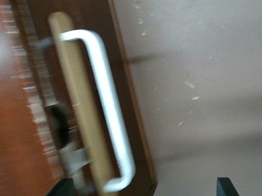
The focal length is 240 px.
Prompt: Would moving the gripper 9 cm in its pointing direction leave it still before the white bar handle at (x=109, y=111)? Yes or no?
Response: No.

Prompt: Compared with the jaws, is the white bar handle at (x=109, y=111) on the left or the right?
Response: Left.

